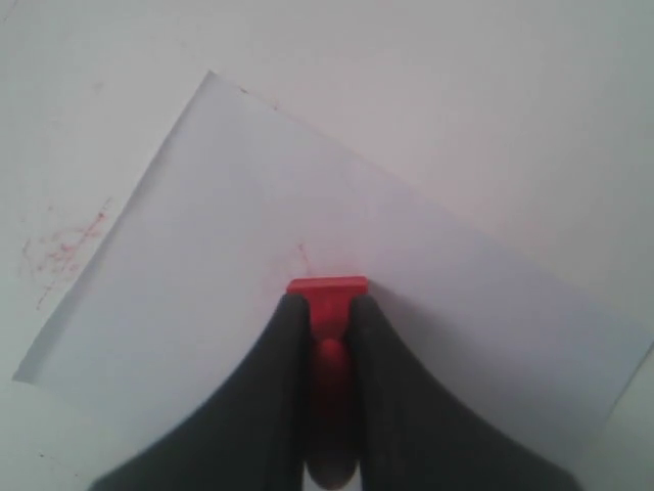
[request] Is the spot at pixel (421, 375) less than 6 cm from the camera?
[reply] no
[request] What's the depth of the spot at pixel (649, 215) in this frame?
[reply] 12.7 cm
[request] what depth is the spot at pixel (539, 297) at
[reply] 12.8 cm
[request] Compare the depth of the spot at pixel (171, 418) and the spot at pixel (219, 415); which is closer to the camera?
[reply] the spot at pixel (219, 415)
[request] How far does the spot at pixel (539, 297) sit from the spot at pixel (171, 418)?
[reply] 9.9 cm
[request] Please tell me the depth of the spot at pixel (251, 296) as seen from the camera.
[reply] 12.9 cm
